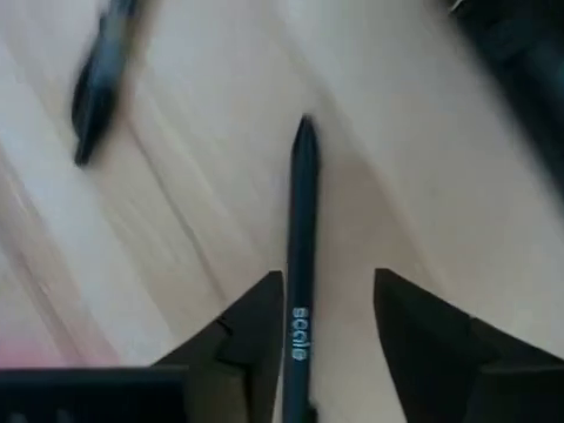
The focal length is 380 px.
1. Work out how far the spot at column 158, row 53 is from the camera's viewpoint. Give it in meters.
0.136
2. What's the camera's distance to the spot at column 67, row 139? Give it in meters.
0.144
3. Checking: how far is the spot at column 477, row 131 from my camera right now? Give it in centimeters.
12.1
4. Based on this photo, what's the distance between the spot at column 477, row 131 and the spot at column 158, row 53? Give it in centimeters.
11.3
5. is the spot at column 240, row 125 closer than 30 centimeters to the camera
yes
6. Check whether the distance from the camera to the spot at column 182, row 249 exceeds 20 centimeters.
no
